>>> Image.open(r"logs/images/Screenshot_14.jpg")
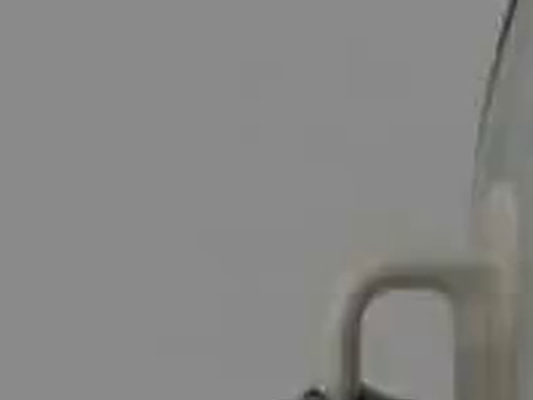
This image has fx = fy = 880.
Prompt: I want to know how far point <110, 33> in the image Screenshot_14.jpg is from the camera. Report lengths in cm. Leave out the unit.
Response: 48.5

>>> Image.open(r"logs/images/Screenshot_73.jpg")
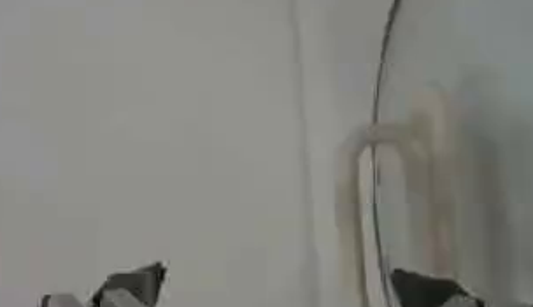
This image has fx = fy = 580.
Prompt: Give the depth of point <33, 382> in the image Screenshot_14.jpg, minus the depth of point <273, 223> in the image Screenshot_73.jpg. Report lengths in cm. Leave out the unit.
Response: -13.1

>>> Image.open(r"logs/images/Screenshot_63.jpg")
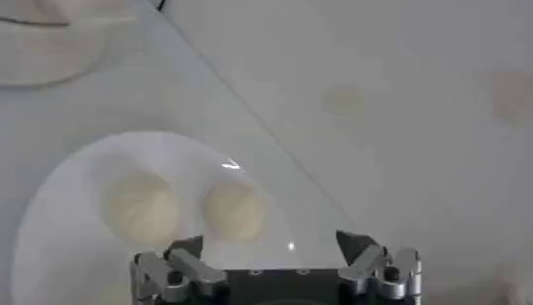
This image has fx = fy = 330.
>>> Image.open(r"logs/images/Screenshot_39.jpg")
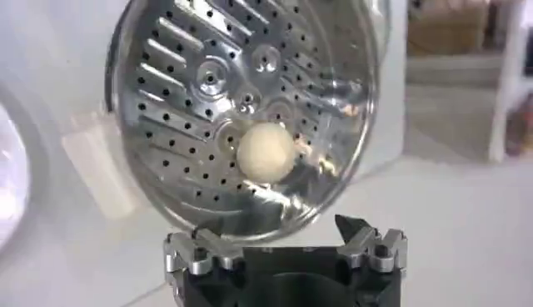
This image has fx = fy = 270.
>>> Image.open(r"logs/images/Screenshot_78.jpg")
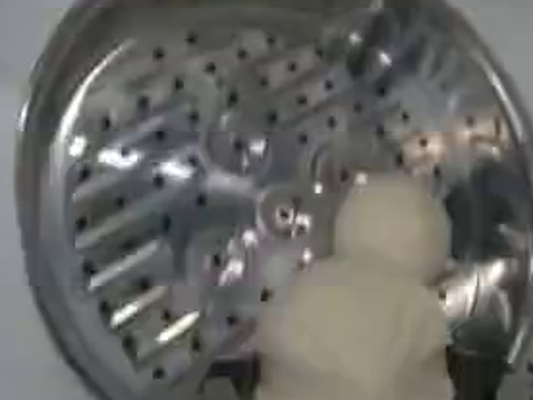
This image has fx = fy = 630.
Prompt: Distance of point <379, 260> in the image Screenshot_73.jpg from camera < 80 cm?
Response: Yes

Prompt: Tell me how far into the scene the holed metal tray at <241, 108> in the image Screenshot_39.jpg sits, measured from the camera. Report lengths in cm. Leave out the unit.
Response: 31.9

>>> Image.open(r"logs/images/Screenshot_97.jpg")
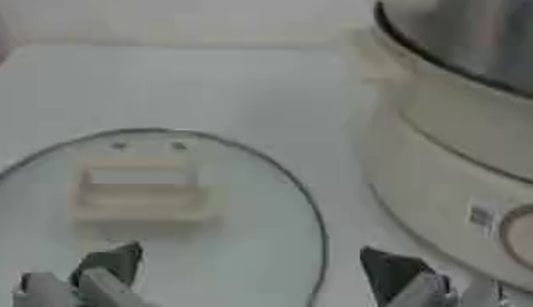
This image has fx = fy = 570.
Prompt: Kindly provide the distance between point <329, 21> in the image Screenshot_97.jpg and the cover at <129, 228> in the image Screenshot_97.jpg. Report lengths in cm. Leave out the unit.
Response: 40.8

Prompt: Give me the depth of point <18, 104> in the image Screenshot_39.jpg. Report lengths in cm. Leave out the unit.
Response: 31.9

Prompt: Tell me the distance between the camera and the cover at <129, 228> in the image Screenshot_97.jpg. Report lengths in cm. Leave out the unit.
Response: 44.1

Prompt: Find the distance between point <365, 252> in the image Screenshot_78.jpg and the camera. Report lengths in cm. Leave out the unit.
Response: 37.0

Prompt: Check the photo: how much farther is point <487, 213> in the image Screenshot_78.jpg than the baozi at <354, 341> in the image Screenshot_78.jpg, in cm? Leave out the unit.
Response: 18.9

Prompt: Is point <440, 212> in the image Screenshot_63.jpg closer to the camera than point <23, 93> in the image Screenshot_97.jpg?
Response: Yes

